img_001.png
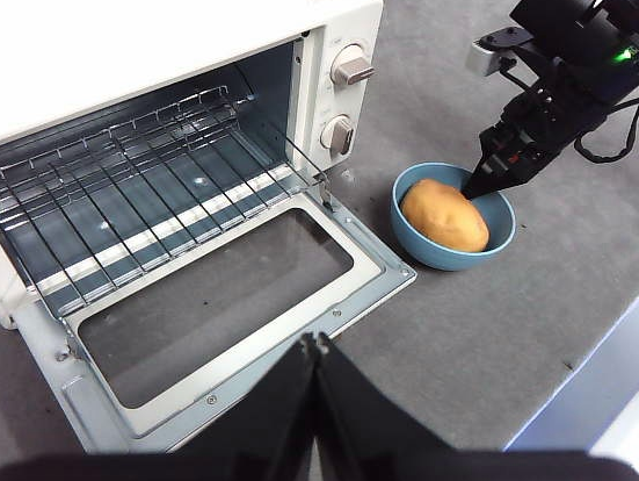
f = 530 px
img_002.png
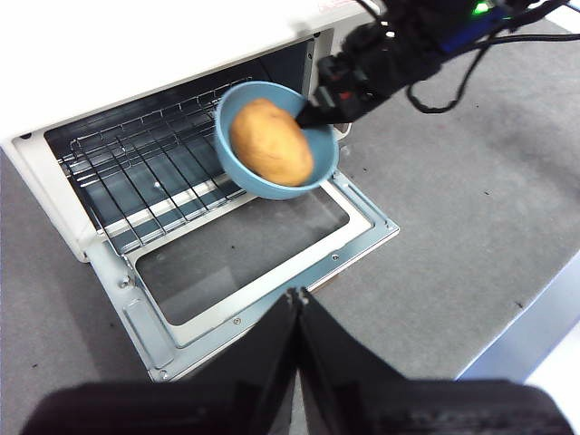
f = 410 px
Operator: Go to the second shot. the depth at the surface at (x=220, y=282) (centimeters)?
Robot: Approximately 45.0 centimetres.
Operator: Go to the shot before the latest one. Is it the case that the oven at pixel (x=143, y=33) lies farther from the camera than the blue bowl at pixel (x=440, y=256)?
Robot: No.
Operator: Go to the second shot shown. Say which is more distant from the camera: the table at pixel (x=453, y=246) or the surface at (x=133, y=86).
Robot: The table at pixel (x=453, y=246) lies farther out.
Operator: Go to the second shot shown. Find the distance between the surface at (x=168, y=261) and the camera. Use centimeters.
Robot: Maybe 45.9 centimetres.
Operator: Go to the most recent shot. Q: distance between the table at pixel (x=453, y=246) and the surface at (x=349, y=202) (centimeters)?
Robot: Just about 14.2 centimetres.
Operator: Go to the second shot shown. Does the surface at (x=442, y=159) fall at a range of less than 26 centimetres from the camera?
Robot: No.
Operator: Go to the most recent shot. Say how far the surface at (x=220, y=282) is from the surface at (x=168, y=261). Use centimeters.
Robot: It's about 6.5 centimetres.
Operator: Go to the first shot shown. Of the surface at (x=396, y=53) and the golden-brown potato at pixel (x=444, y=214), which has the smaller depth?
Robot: Pretty sure it's the golden-brown potato at pixel (x=444, y=214).
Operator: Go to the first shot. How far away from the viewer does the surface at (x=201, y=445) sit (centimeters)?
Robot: The depth is 7.9 centimetres.
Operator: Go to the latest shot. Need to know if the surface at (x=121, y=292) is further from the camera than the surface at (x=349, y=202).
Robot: No.
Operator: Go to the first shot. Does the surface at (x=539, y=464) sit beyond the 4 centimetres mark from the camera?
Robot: Yes.
